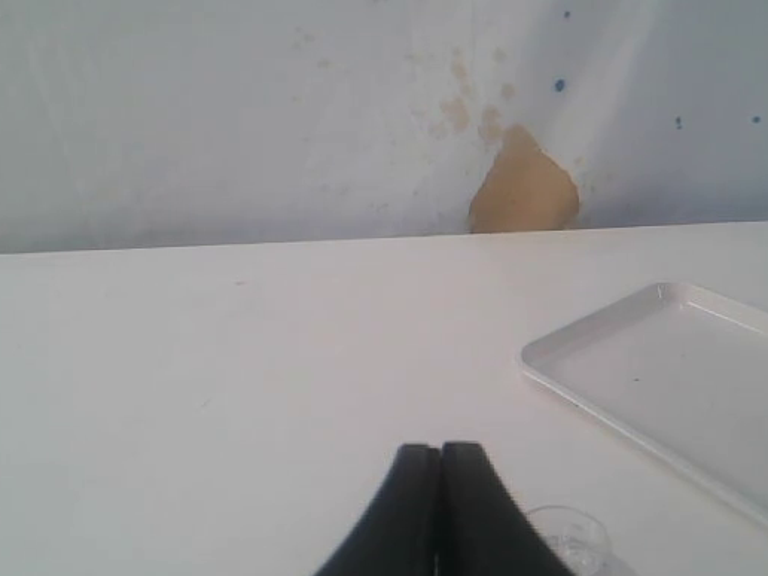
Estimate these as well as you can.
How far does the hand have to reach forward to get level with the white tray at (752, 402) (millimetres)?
297 millimetres

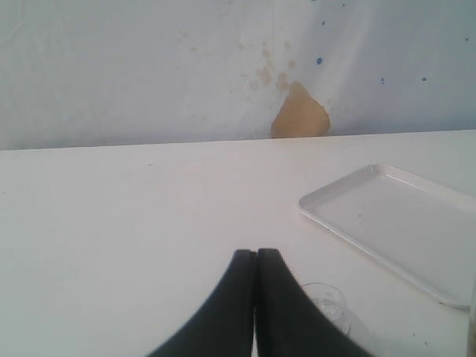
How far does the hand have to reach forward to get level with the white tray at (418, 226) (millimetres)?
300 millimetres

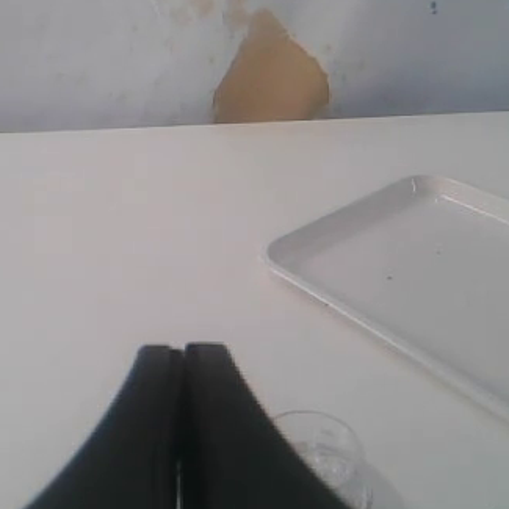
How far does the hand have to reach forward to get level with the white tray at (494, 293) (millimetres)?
305 millimetres

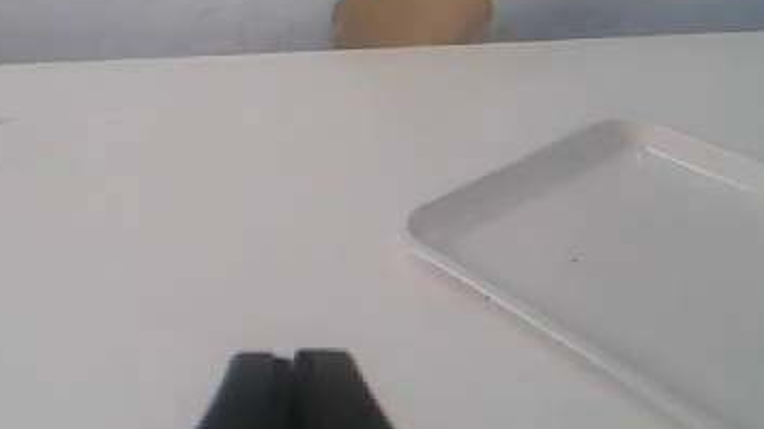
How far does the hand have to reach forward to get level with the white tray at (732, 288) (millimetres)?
299 millimetres

